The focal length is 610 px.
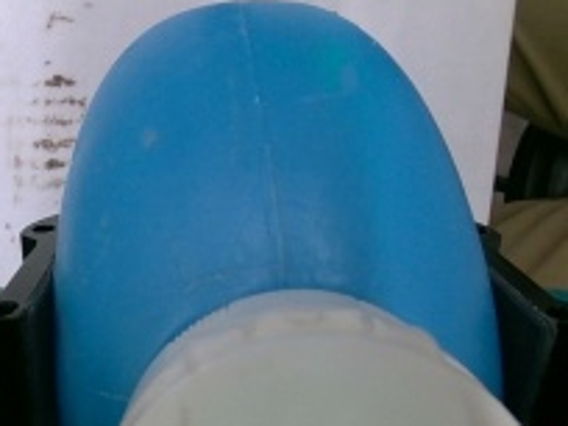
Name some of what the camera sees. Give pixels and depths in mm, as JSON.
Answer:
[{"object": "blue bottle", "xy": [265, 213], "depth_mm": 80}]

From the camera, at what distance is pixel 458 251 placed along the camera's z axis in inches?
3.60

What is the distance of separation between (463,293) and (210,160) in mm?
40

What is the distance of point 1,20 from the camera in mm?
318

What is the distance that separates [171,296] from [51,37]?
0.289m

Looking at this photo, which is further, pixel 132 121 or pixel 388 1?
pixel 388 1

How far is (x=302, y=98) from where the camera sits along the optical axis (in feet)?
0.298

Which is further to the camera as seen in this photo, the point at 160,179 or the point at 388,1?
the point at 388,1

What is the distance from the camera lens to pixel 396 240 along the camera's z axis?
0.085m

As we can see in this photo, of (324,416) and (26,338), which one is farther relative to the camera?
(26,338)

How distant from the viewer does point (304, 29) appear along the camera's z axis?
10.3 cm

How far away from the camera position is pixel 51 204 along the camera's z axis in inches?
12.84

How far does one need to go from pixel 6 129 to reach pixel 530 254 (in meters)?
0.390

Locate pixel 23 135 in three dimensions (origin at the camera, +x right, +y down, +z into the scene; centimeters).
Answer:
(-14.5, -4.4, 32.2)

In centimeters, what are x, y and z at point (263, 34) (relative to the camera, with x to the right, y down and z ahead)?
(-0.4, -2.8, 9.8)

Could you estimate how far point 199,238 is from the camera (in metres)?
0.079

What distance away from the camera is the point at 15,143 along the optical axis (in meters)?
0.322

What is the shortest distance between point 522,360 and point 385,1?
278 millimetres
